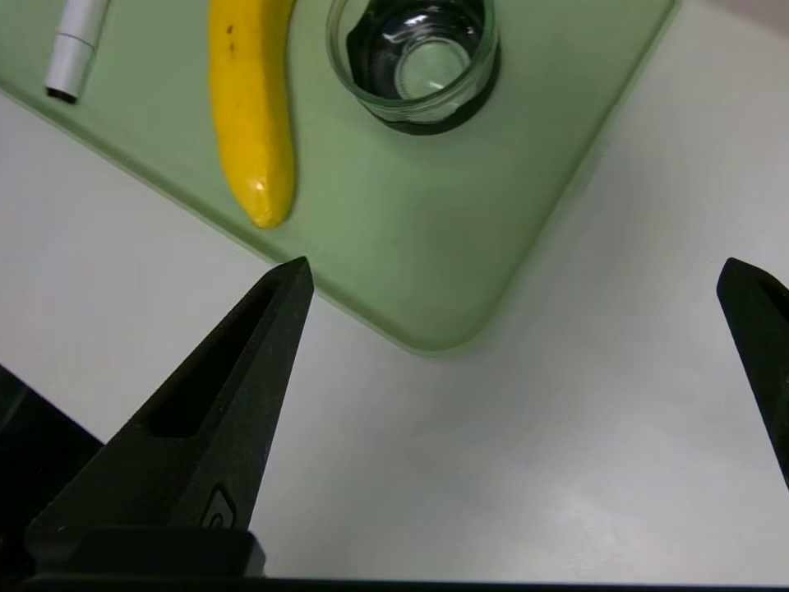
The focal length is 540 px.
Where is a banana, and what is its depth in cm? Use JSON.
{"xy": [237, 76], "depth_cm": 26.1}
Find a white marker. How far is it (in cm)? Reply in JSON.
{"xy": [73, 75], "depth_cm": 31.1}
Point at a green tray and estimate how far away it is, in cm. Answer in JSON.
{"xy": [420, 215], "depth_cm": 28.1}
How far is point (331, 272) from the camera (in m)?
0.287
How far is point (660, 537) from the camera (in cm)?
25.4
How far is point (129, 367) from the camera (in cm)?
30.5
